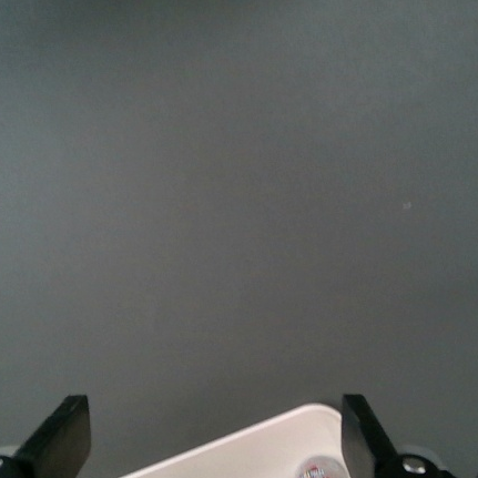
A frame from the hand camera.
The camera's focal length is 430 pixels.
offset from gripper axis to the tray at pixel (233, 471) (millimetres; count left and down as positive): (-4, +206)
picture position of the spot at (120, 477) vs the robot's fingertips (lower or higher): lower
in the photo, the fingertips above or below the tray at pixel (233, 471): above
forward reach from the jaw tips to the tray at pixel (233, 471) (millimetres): 261
